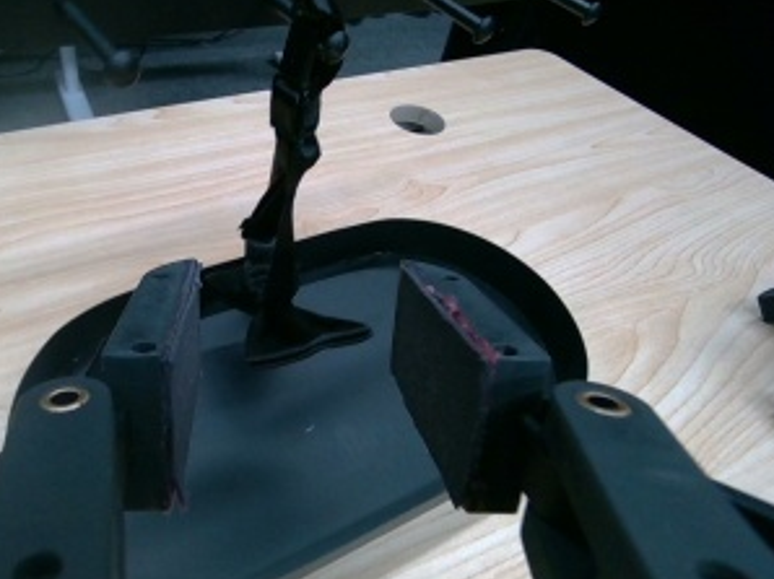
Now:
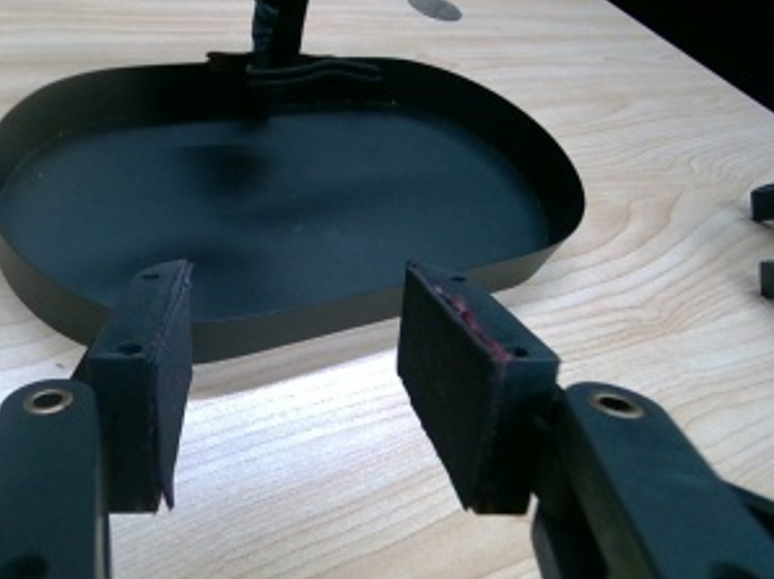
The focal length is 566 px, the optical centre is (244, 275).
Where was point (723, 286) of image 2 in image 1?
[743, 413]
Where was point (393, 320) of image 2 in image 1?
[413, 522]
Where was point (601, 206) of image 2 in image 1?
[606, 335]
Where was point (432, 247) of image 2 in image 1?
hidden
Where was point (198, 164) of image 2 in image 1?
[208, 368]
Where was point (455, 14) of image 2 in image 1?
[438, 124]
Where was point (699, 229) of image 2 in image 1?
[710, 344]
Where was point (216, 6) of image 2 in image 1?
[208, 166]
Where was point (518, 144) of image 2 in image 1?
[515, 286]
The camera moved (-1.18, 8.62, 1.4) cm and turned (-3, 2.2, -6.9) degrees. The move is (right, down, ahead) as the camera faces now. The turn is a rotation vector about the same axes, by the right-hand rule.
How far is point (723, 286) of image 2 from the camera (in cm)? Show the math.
Same point in image 1: (743, 413)
Lens distortion: small
Corrected for the turn = (743, 413) rotated by (3, -2.2, 6.9) degrees = (682, 433)
Parallax in y = 433 - 286 = 147 px
Pixels from centre = 433 - 275 = 158 px
Depth = (focal length · move down - pixels from centre · move ahead) / parallax = (566 · 8.62 - 158 · 1.4) / 147 = (4878.92 - 221.2) / 147 = 4657.72 / 147 = 31.7 cm
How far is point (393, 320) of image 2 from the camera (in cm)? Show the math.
Same point in image 1: (413, 522)
Lens distortion: small
Corrected for the turn = (413, 522) rotated by (3, -2.2, 6.9) degrees = (358, 502)
Parallax in y = 502 - 320 = 182 px
Pixels from centre = 502 - 275 = 227 px
Depth = (focal length · move down - pixels from centre · move ahead) / parallax = (566 · 8.62 - 227 · 1.4) / 182 = (4878.92 - 317.8) / 182 = 4561.12 / 182 = 25.1 cm
